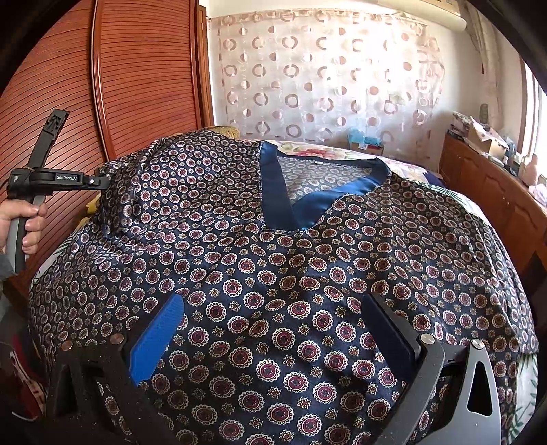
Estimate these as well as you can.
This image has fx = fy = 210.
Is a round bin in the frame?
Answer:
Nope.
Camera-to-point 189,262 range? Report lengths in cm. Tell me briefly.
Answer:
The photo places point 189,262 at a depth of 17.6 cm.
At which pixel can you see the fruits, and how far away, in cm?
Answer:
I'd need a view that shows the fruits, and this one doesn't.
Point to the garment, then give the depth in cm.
Answer:
274,260, 17.6 cm
Which is the more distant of point 450,269 and point 157,163? Use a full sentence.
Answer:
Of point 450,269 and point 157,163, the more remote from the camera is point 157,163.
